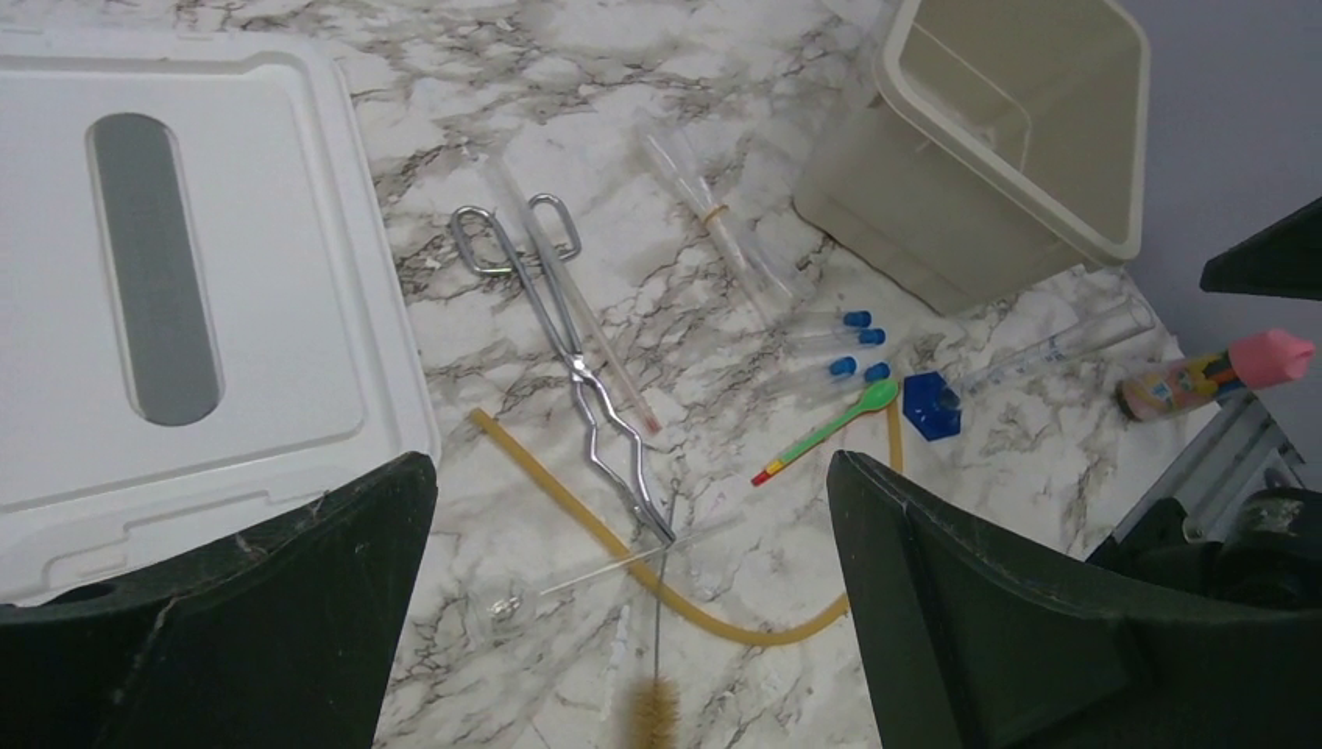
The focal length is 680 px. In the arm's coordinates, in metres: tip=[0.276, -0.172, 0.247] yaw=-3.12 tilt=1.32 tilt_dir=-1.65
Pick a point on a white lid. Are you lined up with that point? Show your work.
White lid: pixel (250, 347)
Going straight down, the gripper lands at: (481, 595)
Gap right in the picture ≈ -0.127 m
Gap up in the picture ≈ 0.109 m
Picture right, in the arm's axes = (cos(yaw), sin(yaw)) = (cos(-3.12), sin(-3.12)) = (-1.000, -0.022)
Picture up, in the arm's axes = (-sin(yaw), cos(yaw)) = (0.022, -1.000)
Move = gap right × picture right + gap up × picture up = -0.127 × (-1.000, -0.022) + 0.109 × (0.022, -1.000) = (0.129, -0.106) m
Goal = tip + move = (0.276, -0.172) + (0.129, -0.106) = (0.405, -0.278) m
Length of the move = √(0.129² + (-0.106)²) = 0.167 m
Lined up (within 0.02 m)? 0.167 ≥ 0.02, so no
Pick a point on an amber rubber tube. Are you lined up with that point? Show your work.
Amber rubber tube: pixel (731, 632)
Going straight down, the gripper lands at: (481, 595)
Gap right in the picture ≈ 0.142 m
Gap up in the picture ≈ -0.014 m
Picture right, in the arm's axes = (cos(yaw), sin(yaw)) = (cos(-3.12), sin(-3.12)) = (-1.000, -0.022)
Picture up, in the arm's axes = (-sin(yaw), cos(yaw)) = (0.022, -1.000)
Move = gap right × picture right + gap up × picture up = 0.142 × (-1.000, -0.022) + (-0.014) × (0.022, -1.000) = (-0.142, 0.011) m
Goal = tip + move = (0.276, -0.172) + (-0.142, 0.011) = (0.134, -0.161) m
Length of the move = √((-0.142)² + 0.011²) = 0.142 m
Lined up (within 0.02 m)? 0.142 ≥ 0.02, so no
